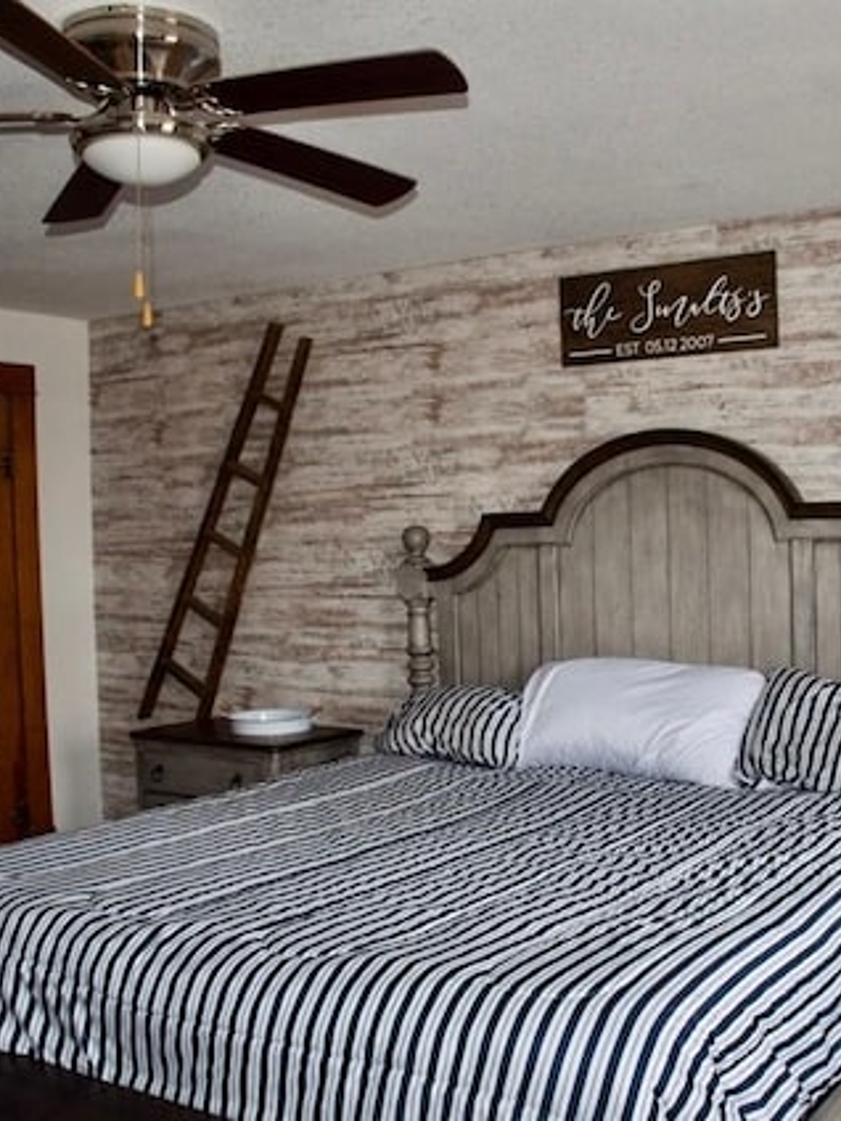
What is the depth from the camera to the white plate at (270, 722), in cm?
455.9
